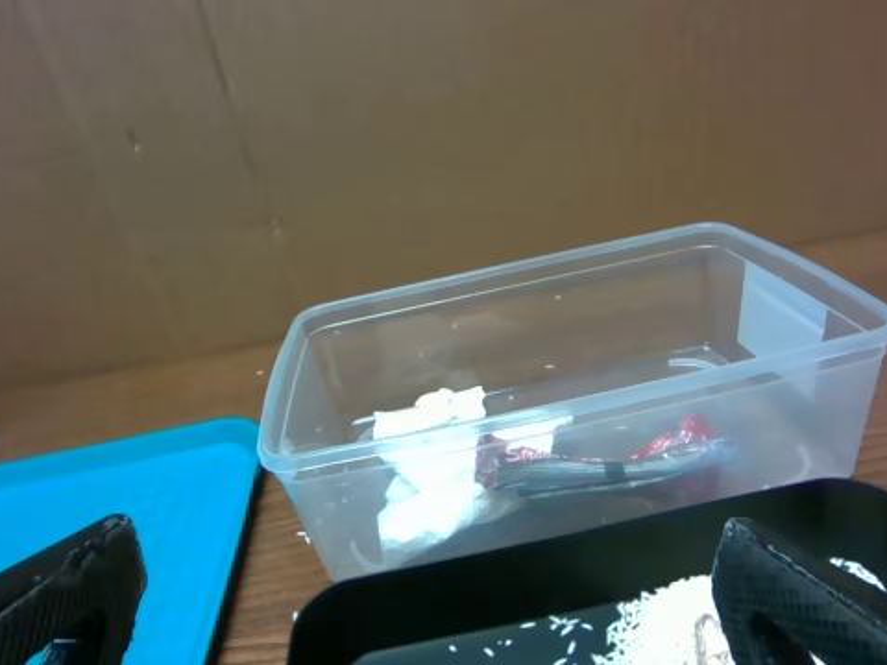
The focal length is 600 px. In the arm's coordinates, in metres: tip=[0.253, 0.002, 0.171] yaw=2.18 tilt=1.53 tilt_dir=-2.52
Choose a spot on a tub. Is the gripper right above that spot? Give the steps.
Tub: pixel (801, 399)
Going straight down, the gripper lands: below the picture
Gap right in the picture ≈ 0.156 m
Gap up in the picture ≈ 0.170 m
Picture right, in the arm's axes = (cos(yaw), sin(yaw)) = (cos(2.18), sin(2.18)) = (-0.572, 0.820)
Picture up, in the arm's axes = (-sin(yaw), cos(yaw)) = (-0.820, -0.572)
Move = gap right × picture right + gap up × picture up = 0.156 × (-0.572, 0.820) + 0.170 × (-0.820, -0.572) = (-0.229, 0.031) m
Goal = tip + move = (0.253, 0.002) + (-0.229, 0.031) = (0.024, 0.033) m
Distance to move = √((-0.229)² + 0.031²) = 0.231 m
Lined up (within 0.02 m)? 0.231 ≥ 0.02, so no
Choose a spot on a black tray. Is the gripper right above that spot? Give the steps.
Black tray: pixel (449, 601)
Going straight down, the gripper lands: below the picture
Gap right in the picture ≈ -0.023 m
Gap up in the picture ≈ 0.123 m
Picture right, in the arm's axes = (cos(yaw), sin(yaw)) = (cos(2.18), sin(2.18)) = (-0.572, 0.820)
Picture up, in the arm's axes = (-sin(yaw), cos(yaw)) = (-0.820, -0.572)
Move = gap right × picture right + gap up × picture up = -0.023 × (-0.572, 0.820) + 0.123 × (-0.820, -0.572) = (-0.088, -0.089) m
Goal = tip + move = (0.253, 0.002) + (-0.088, -0.089) = (0.165, -0.087) m
Distance to move = √((-0.088)² + (-0.089)²) = 0.125 m
Lined up (within 0.02 m)? 0.125 ≥ 0.02, so no
